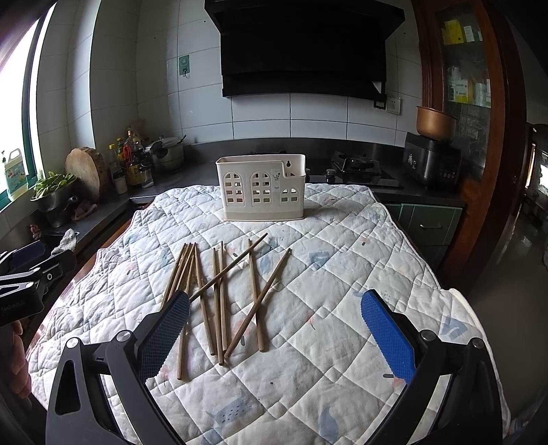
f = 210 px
Input: How far away from the viewer does the spot at pixel x=418, y=151 sit? No need to be exact.
Output: 0.76 m.
Input: How far into the scene is the spot at pixel x=392, y=141, counting from the camera? No need to be exact.
Output: 1.07 m.
Input: If you measured from the camera, how much farther would the spot at pixel x=136, y=116 be than the spot at pixel x=119, y=176? No need to be exact.
Output: 0.22 m.
Input: Estimate the distance from the camera to the spot at pixel x=226, y=79. No need to be exact.
Output: 0.90 m.
Input: What's the distance to the spot at pixel x=442, y=224 from the camera position? No need to be exact.
Output: 0.75 m.
Input: What depth does the camera see the spot at pixel x=405, y=135 at? No need to be exact.
Output: 1.04 m.
Input: Please estimate how far the spot at pixel x=405, y=135 lies from the spot at pixel x=392, y=141. No need to be exact.
Output: 0.11 m.
Input: How far off is the spot at pixel x=119, y=176 from the spot at pixel x=226, y=79? No need to be exact.
Output: 0.75 m.
